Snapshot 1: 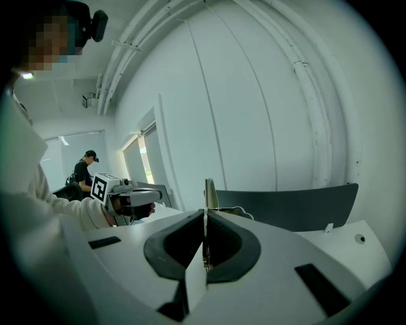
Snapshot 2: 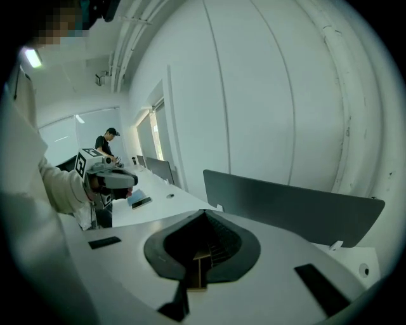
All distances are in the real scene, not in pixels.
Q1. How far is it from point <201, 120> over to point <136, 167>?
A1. About 1.956 m, straight-line.

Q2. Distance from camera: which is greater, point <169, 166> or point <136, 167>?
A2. The more distant is point <136, 167>.

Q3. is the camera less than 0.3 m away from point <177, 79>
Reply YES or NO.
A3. NO

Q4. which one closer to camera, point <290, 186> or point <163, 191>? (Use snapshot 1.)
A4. Pretty sure it's point <290, 186>.

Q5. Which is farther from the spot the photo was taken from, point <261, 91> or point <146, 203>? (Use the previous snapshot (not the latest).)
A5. Point <261, 91> lies farther out.

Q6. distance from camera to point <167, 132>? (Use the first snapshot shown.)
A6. Somewhere near 0.792 m.

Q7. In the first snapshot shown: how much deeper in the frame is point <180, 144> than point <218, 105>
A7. About 0.221 m further away.

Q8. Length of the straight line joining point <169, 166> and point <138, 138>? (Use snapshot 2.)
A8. About 2.151 m, straight-line.

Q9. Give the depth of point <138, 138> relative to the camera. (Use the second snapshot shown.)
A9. Around 2.241 m.

